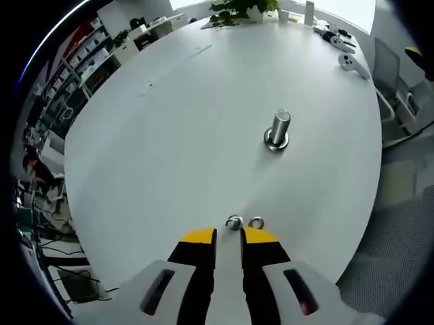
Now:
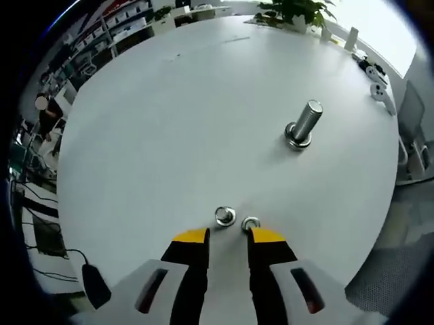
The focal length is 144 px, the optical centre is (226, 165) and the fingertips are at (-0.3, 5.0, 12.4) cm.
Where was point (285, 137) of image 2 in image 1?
[265, 143]
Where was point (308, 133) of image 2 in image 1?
[284, 135]
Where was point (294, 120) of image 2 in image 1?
[270, 126]
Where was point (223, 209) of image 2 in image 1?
[231, 218]
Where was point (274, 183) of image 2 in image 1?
[265, 185]
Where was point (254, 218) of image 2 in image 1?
[258, 217]
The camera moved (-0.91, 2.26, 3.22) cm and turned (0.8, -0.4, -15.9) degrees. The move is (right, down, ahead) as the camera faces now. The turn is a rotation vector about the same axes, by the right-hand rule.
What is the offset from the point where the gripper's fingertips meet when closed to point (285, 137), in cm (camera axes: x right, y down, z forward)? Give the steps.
Match in image 1: (265, 143)
Lens distortion: too large to triangulate
Depth ≈ 15.7 cm
Right of the camera ≈ 7.0 cm
Down from the camera ≈ -3.4 cm
Offset = (right, down, depth) - fingertips = (7.0, -3.4, 15.7) - (-0.3, 5.0, 12.4) = (7.3, -8.4, 3.3) cm
Would the fingertips close on that exact spot? no
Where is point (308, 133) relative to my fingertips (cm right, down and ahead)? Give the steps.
Match in image 1: (284, 135)
Lens distortion: too large to triangulate
Depth ≈ 14.0 cm
Right of the camera ≈ 9.3 cm
Down from the camera ≈ -3.6 cm
Offset = (right, down, depth) - fingertips = (9.3, -3.6, 14.0) - (-0.3, 5.0, 12.4) = (9.6, -8.6, 1.6) cm
Would the fingertips close on that exact spot? no
